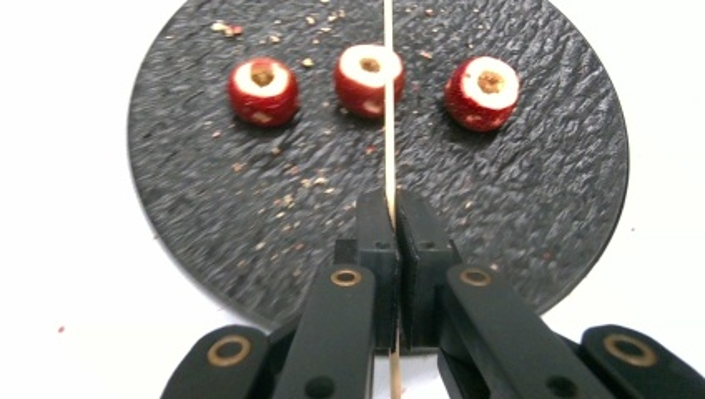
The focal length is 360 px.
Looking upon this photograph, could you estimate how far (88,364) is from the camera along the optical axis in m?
0.128

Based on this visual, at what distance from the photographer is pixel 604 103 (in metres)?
0.159

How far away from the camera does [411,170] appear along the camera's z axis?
0.155 meters

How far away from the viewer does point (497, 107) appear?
0.482 ft

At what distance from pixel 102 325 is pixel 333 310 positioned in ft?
0.385

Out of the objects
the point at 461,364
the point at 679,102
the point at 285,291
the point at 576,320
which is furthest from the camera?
the point at 679,102

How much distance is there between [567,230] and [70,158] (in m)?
0.211

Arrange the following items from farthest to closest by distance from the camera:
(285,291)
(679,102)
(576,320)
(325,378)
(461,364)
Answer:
(679,102) > (576,320) > (285,291) > (461,364) > (325,378)

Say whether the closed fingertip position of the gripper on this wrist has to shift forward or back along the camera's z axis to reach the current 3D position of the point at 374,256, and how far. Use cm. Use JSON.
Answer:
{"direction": "back", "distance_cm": 3.6}

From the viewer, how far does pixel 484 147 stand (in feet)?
0.527

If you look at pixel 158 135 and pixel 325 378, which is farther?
pixel 158 135

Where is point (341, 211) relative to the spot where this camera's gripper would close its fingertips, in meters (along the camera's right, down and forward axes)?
(-0.014, -0.003, 0.030)

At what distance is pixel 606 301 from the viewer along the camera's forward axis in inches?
5.73

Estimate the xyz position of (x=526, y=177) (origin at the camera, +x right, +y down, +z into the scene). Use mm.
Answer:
(73, -10, 152)

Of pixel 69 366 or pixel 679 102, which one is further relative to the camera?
pixel 679 102

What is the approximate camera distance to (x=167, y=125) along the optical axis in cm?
14.6

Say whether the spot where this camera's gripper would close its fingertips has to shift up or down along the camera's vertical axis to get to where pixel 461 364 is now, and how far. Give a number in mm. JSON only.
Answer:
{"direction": "down", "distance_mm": 25}

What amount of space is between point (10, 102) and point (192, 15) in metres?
0.095

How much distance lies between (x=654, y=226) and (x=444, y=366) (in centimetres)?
14.5

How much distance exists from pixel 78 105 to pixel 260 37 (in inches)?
3.62

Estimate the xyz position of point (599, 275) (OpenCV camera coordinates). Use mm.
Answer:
(103, 32, 150)

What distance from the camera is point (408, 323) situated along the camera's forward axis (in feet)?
0.267

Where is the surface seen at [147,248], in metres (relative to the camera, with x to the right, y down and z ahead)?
(-0.083, 0.020, 0.145)

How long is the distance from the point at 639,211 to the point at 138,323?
0.708 ft

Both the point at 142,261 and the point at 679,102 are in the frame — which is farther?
the point at 679,102

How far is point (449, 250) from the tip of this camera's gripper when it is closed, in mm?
39

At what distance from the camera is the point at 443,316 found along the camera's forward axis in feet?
0.245
